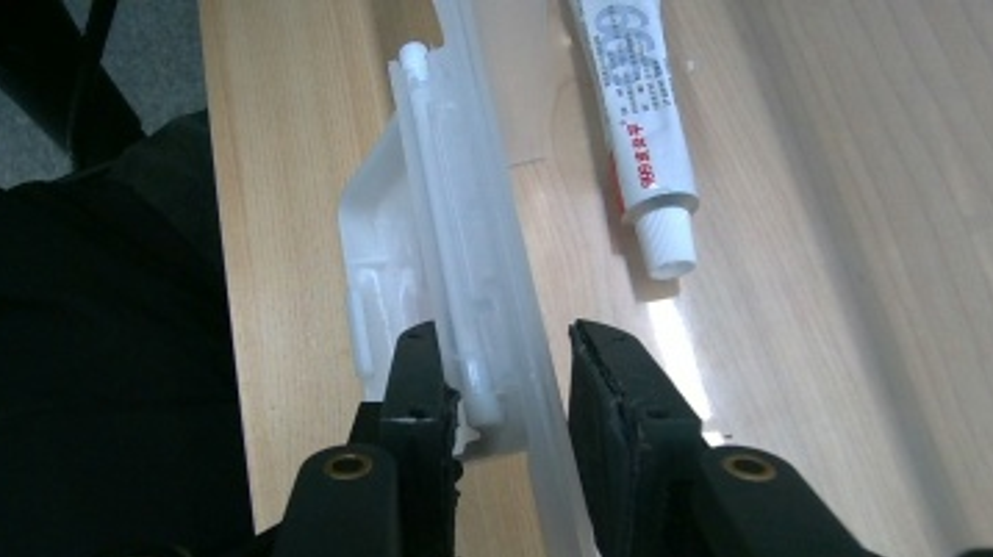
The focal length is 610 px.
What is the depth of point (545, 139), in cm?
19.6
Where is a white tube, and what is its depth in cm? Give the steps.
Pixel: (633, 137)
Edges: (609, 143), (682, 125)
Apparent size = √((682 - 609)² + (143 - 125)²) = 75 px
Physical size ≈ 2.1 cm
Distance = focal length · physical size / apparent size = 610 · 2.1 / 75 = 17.1 cm
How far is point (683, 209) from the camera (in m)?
0.164
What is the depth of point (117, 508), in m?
0.193
